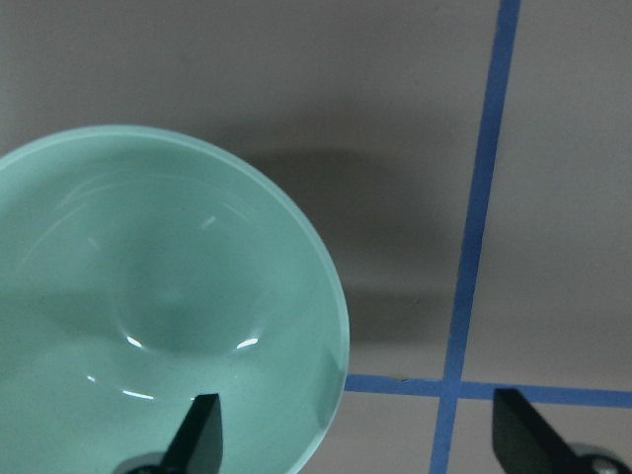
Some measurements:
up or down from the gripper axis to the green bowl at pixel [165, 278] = up
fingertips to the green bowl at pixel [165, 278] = 4.1 inches
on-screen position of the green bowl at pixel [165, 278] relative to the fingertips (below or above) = above
